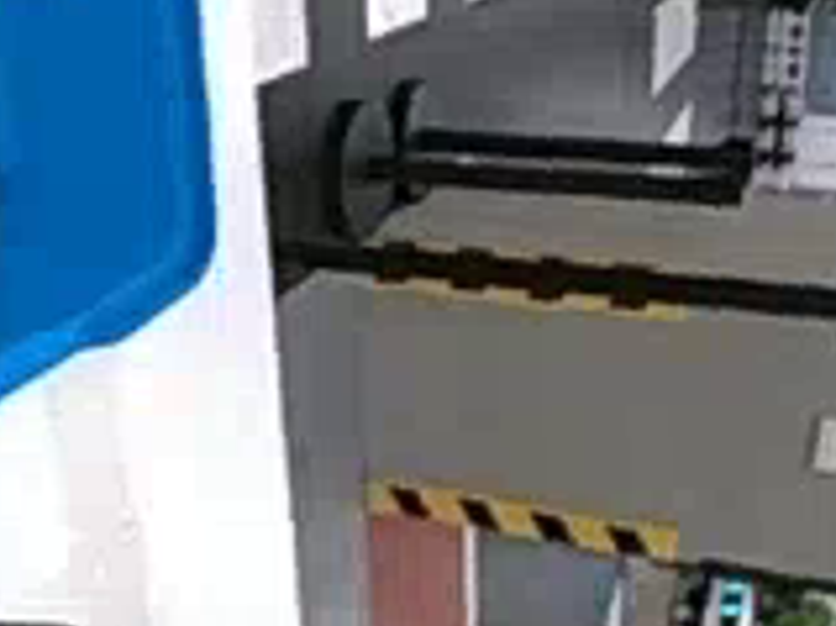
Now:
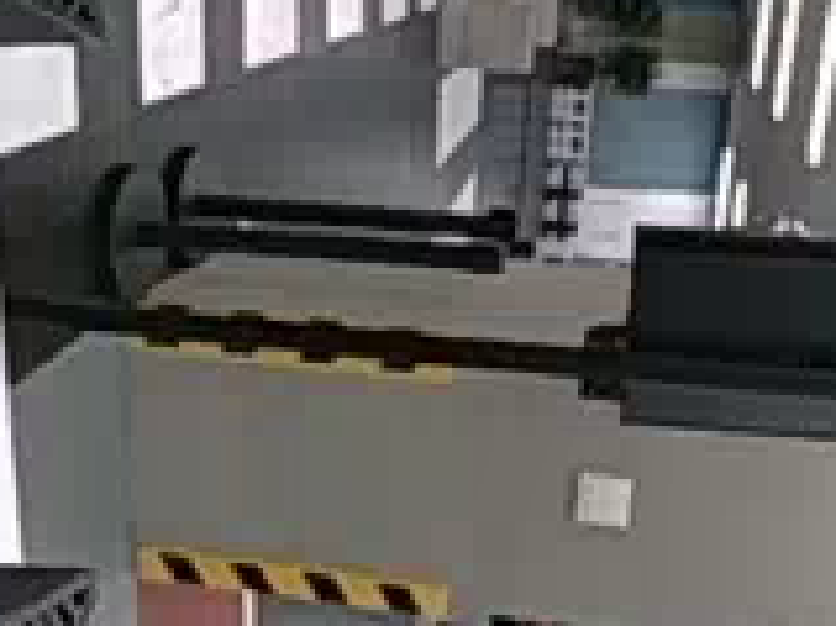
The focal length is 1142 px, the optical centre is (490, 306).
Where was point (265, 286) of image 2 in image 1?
[491, 222]
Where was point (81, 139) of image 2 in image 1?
[312, 76]
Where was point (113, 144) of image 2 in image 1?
[341, 80]
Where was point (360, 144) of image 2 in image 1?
[576, 74]
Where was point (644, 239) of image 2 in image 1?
out of view
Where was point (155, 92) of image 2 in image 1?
[380, 26]
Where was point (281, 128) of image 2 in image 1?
[500, 60]
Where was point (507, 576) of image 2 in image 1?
[739, 523]
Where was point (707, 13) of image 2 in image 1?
out of view
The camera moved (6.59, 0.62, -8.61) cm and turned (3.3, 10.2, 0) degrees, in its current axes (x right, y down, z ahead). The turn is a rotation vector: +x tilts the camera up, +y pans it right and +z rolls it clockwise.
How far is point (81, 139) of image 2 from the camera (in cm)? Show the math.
In image 1: (312, 76)
Lens distortion: small
Corrected for the turn = (312, 76) rotated by (-3.3, -10.2, 0) degrees = (98, 135)
Disparity in x = 98 − 81 = 17 px
Pixels from centre = 98 − 490 = -392 px
Depth = (focal length × move right − pixels from centre × move ahead) ÷ disparity = (1142 × 6.59 − (-392) × (-8.61)) ÷ 17 = (7525.78 − 3375.12) ÷ 17 = 4150.66 ÷ 17 = 244.2 cm
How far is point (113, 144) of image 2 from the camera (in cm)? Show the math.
In image 1: (341, 80)
Lens distortion: small
Corrected for the turn = (341, 80) rotated by (-3.3, -10.2, 0) degrees = (130, 140)
Disparity in x = 130 − 113 = 17 px
Pixels from centre = 130 − 490 = -360 px
Depth = (focal length × move right − pixels from centre × move ahead) ÷ disparity = (1142 × 6.59 − (-360) × (-8.61)) ÷ 17 = (7525.78 − 3099.6) ÷ 17 = 4426.18 ÷ 17 = 260.4 cm
